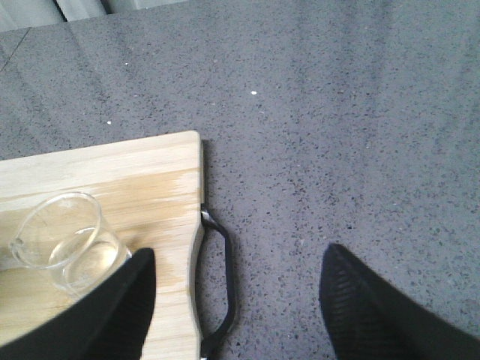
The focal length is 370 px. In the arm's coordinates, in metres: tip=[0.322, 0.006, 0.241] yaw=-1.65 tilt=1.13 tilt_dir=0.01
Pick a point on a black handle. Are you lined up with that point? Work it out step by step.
Black handle: at (230, 278)
Where the gripper would land if lowered vertically: below the image
Gap right in the image ≈ -0.030 m
Gap up in the image ≈ 0.057 m
Image right, in the arm's axes = (cos(yaw), sin(yaw)) = (cos(-1.65), sin(-1.65)) = (-0.079, -0.997)
Image up, in the arm's axes = (-sin(yaw), cos(yaw)) = (0.997, -0.079)
Move = gap right × image right + gap up × image up = -0.030 × (-0.079, -0.997) + 0.057 × (0.997, -0.079) = (0.059, 0.025) m
Goal = tip + move = (0.322, 0.006) + (0.059, 0.025) = (0.381, 0.031) m
Distance to move = √(0.059² + 0.025²) = 0.064 m
Lined up (within 0.02 m)? 0.064 ≥ 0.02, so no
